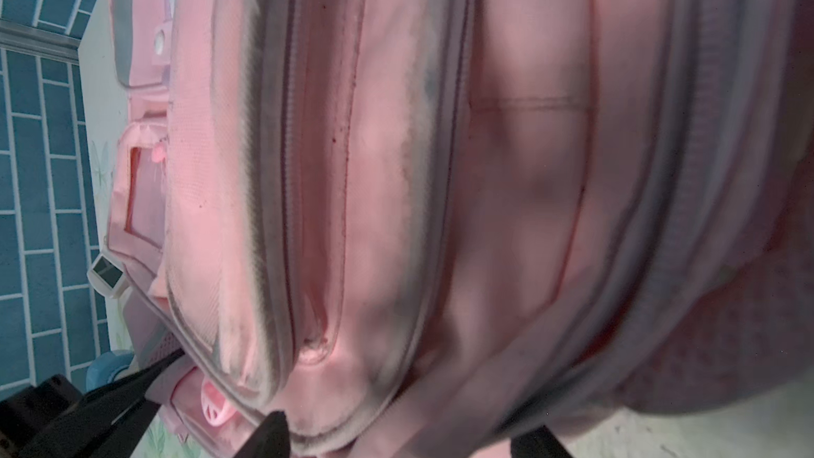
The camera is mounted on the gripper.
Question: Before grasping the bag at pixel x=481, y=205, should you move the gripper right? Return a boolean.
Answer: True

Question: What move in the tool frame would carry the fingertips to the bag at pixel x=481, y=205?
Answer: Right: 2.5 centimeters, up: 4.9 centimeters and forward: 2.6 centimeters

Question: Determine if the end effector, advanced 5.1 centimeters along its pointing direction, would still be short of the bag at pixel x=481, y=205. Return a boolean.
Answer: False

